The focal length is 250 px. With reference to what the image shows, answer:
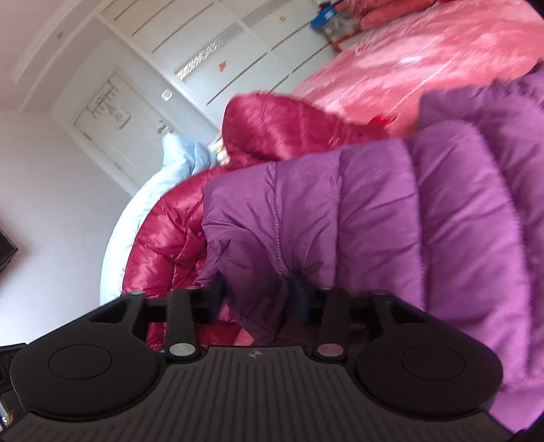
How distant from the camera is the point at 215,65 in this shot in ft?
6.037

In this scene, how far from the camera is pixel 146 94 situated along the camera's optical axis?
2.078 m

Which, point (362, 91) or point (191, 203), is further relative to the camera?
point (362, 91)

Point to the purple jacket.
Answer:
(374,218)

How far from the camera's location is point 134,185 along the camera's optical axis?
7.991 feet

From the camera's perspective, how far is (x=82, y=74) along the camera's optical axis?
174.9 centimetres

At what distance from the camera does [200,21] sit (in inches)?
64.69

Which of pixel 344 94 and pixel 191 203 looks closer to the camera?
pixel 191 203

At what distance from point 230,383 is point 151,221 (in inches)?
10.13

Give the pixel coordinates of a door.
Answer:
(112,112)

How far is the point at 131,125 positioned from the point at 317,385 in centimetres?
272.6

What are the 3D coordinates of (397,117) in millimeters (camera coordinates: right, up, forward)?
(184, 145, 298)

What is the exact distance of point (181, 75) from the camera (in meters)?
1.805

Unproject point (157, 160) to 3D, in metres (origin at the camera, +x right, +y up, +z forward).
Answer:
(-1.108, 0.619, 2.393)

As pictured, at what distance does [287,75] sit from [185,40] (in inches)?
38.03

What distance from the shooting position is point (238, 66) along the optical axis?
1890 mm

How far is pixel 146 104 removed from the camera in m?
2.129

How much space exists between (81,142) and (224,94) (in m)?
1.633

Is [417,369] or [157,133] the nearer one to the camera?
[417,369]
